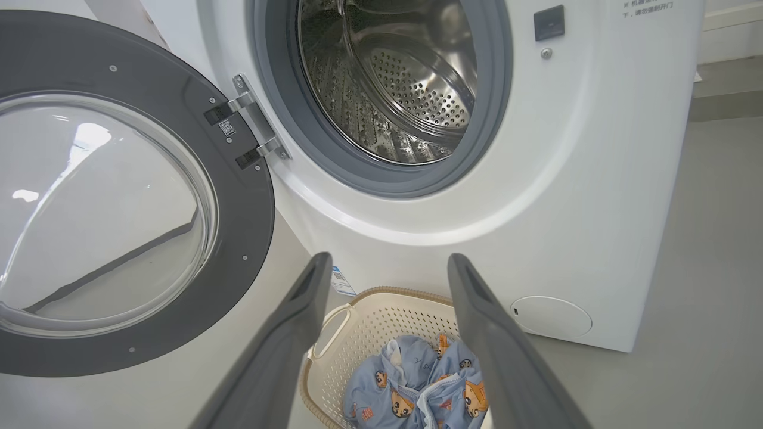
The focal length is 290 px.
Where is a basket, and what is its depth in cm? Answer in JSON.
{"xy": [390, 311], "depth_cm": 54.4}
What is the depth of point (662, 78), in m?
0.196
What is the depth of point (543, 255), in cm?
35.1
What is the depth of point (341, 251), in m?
0.580
